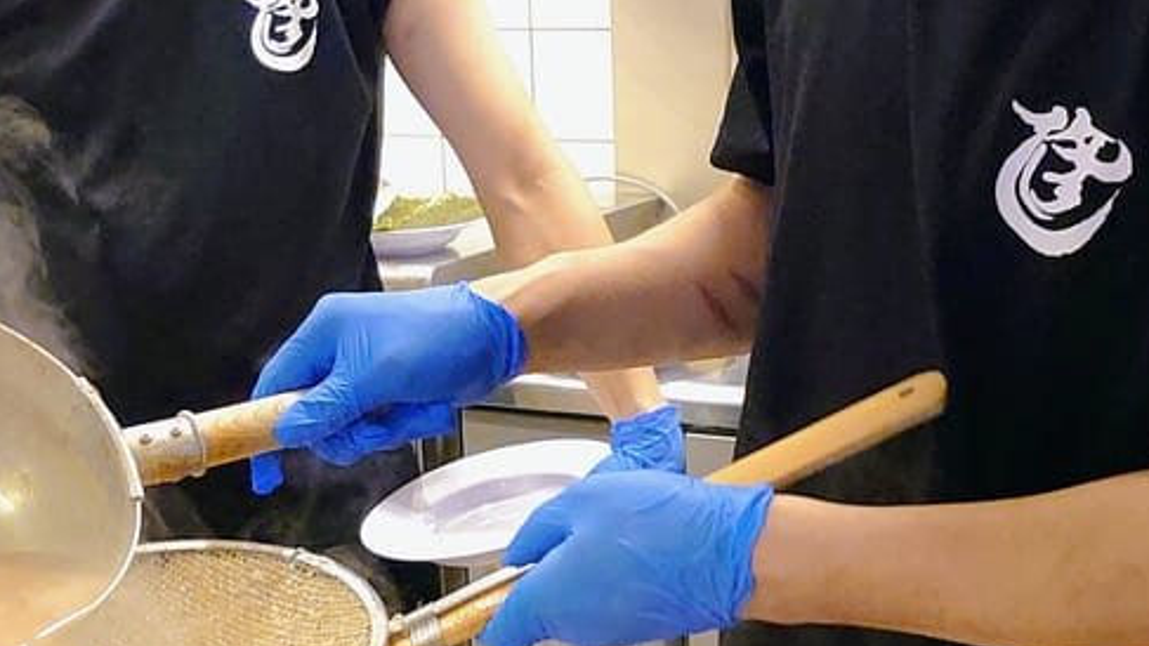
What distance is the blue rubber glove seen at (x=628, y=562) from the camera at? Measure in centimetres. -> Roughly 122.8 cm
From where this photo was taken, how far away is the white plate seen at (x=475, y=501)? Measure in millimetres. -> Roughly 1396 mm
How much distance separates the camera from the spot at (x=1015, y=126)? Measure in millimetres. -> Roughly 1263 mm
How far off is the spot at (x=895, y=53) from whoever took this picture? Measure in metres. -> Roughly 1.319 m
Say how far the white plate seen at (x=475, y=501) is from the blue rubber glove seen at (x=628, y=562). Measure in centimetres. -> Roughly 18.1 cm
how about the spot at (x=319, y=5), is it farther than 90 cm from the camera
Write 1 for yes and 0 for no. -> 1
